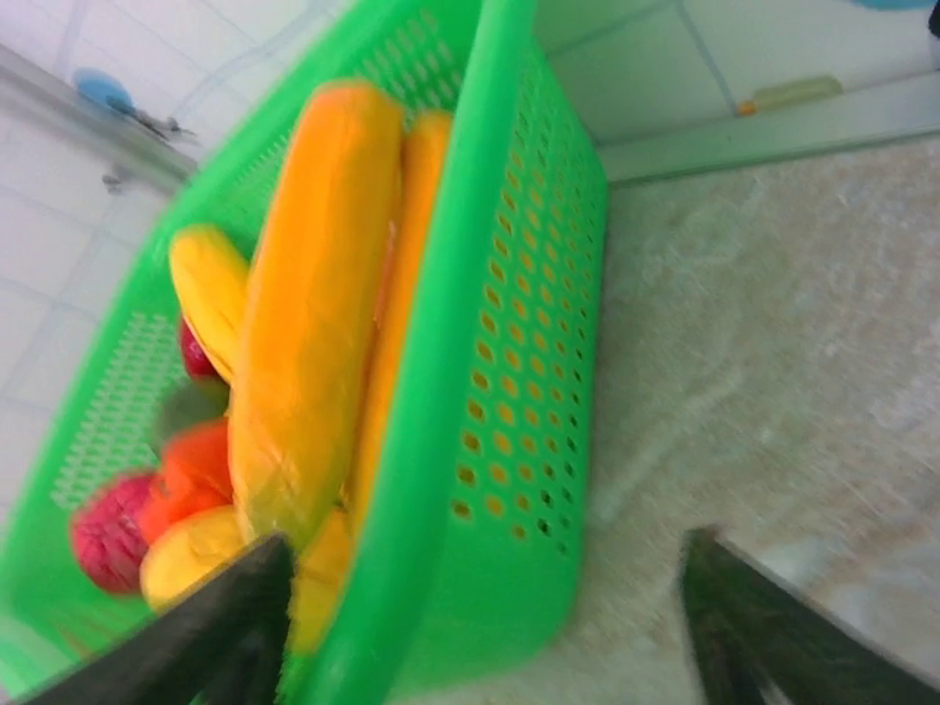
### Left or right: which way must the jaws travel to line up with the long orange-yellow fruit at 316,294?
Left.

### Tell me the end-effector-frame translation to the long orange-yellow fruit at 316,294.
Left by 4.4 cm, up by 2.2 cm, forward by 6.8 cm.

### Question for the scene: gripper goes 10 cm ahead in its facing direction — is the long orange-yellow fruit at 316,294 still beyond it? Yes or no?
No.

